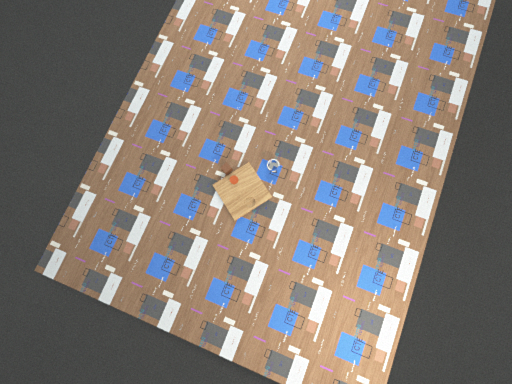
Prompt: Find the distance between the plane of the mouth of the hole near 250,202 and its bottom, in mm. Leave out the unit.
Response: 8

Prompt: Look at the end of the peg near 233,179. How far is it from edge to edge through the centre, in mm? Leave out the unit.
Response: 28

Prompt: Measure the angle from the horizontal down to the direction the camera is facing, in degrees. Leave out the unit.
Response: 77

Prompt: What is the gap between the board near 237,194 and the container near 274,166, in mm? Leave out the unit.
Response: 39

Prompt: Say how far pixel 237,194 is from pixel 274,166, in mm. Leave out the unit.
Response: 152

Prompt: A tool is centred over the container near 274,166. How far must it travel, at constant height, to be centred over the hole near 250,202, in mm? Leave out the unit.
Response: 140

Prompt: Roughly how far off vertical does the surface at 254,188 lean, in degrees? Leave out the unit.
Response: 90

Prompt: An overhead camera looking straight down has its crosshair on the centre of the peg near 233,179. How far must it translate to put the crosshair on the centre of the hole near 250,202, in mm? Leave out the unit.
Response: 90

